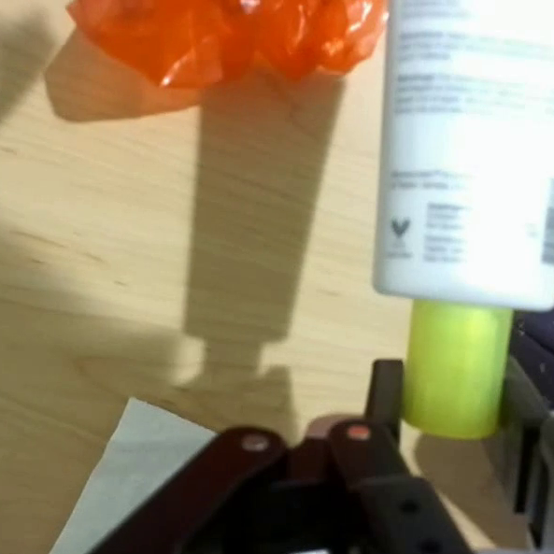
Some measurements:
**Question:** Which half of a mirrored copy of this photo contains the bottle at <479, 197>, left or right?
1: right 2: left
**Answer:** 2: left

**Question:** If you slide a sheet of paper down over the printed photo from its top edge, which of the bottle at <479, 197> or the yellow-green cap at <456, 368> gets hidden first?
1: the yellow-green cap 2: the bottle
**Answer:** 2: the bottle

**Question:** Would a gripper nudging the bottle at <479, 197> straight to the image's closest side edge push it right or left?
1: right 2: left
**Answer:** 1: right

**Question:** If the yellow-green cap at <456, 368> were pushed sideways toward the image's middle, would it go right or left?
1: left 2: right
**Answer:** 1: left

